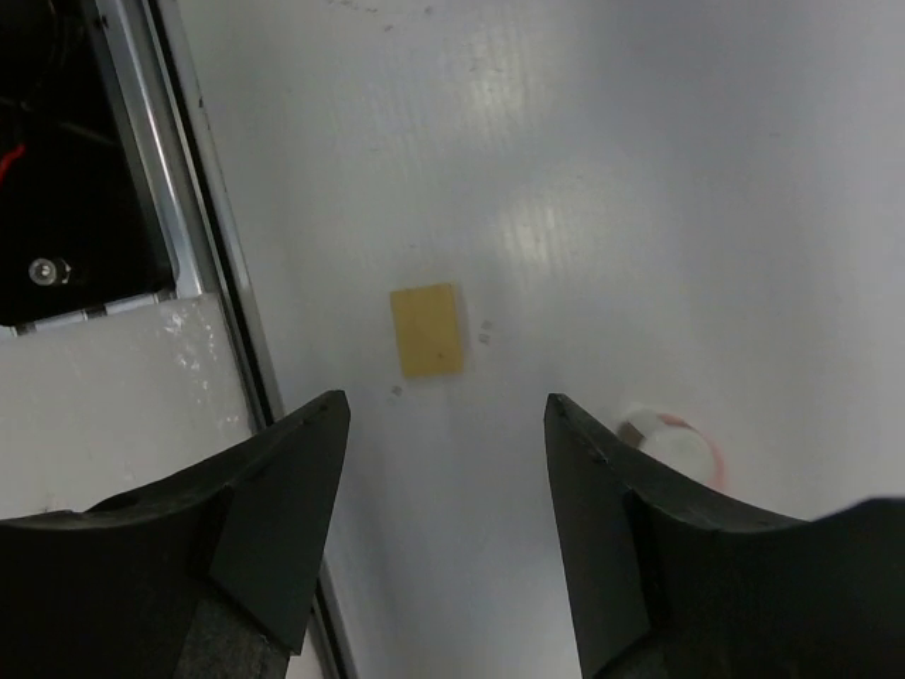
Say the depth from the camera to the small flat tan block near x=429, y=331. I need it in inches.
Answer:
7.7
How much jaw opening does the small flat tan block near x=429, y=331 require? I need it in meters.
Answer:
0.024
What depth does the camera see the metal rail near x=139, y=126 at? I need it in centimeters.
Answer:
19.2
